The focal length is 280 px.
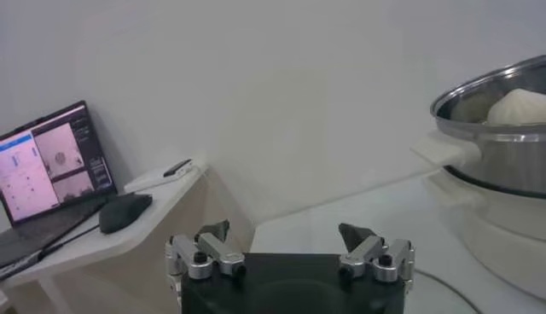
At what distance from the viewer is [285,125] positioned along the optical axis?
669mm

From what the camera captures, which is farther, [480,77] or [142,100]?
[142,100]

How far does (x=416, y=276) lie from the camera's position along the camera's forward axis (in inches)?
16.15

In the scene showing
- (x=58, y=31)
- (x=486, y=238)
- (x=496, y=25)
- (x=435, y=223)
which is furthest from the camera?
(x=58, y=31)

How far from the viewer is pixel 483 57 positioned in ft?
1.93

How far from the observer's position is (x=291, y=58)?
0.62 meters

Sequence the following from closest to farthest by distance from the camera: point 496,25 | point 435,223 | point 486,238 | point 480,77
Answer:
point 486,238 < point 480,77 < point 435,223 < point 496,25

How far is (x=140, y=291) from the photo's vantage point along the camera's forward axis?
873mm

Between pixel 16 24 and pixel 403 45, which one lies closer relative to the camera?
pixel 403 45

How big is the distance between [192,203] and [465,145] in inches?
25.17

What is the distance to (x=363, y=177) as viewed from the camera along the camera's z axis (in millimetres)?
684

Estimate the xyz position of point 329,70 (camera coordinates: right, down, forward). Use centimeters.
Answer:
(12.3, -19.5, 62.3)

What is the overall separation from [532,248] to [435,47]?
445mm

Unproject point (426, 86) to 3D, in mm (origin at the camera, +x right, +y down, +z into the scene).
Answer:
(336, -157, 613)

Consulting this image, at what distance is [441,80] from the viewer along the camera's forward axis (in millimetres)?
607

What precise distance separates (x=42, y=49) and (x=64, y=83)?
87 mm

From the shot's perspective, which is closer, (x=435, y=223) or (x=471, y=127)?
(x=471, y=127)

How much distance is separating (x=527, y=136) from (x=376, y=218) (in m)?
0.35

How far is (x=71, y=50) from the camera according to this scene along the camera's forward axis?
2.195 feet

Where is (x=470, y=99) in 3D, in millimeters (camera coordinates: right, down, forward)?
(291, -87, 412)

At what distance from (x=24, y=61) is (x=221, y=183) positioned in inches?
22.50

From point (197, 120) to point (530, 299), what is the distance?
2.161ft

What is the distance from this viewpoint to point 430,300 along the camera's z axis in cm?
36.9
